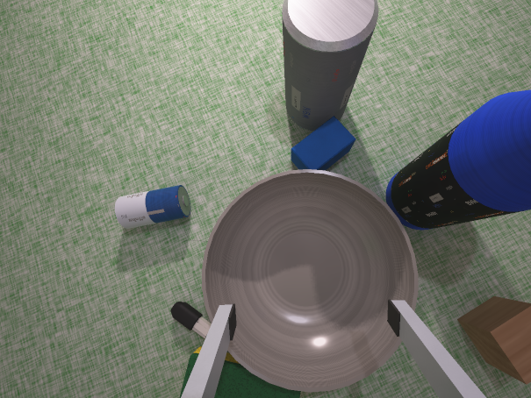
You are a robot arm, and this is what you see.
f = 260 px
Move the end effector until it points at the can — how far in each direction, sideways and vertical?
Right: 10 millimeters and up: 160 millimeters.
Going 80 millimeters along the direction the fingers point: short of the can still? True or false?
False.
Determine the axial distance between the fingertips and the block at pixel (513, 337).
41 millimeters.
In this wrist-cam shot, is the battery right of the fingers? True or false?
False.
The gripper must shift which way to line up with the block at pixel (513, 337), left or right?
Right.
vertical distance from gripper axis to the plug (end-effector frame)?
Down: 57 millimeters.
